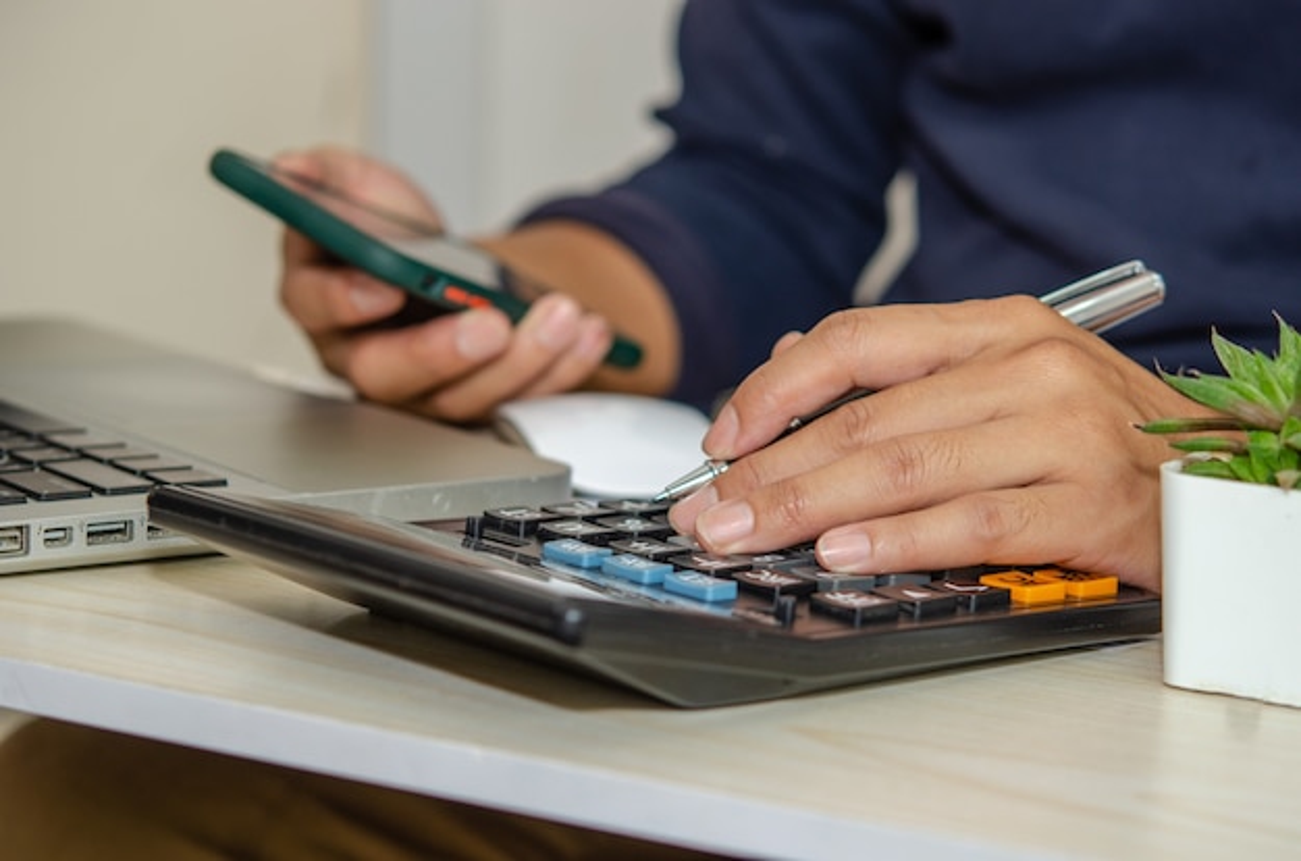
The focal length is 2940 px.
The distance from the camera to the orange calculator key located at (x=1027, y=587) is 57.1cm.
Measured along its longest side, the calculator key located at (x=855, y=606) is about 1.6cm.
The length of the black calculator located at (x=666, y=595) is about 18.4cm.
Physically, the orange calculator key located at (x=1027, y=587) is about 1.7cm in length.
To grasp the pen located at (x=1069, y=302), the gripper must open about 1.1cm.
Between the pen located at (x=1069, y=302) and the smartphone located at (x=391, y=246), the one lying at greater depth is the smartphone.
